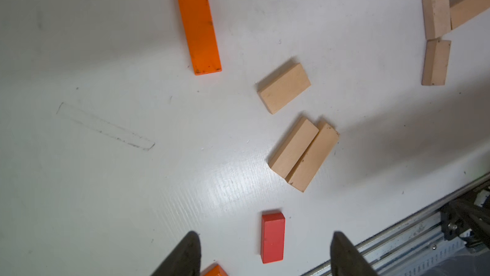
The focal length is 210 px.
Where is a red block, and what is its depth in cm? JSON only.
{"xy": [272, 221], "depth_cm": 27.0}
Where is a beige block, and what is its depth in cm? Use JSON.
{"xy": [284, 159], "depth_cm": 25.6}
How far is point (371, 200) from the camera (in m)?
0.33
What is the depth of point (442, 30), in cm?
28.3
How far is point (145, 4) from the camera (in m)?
0.20
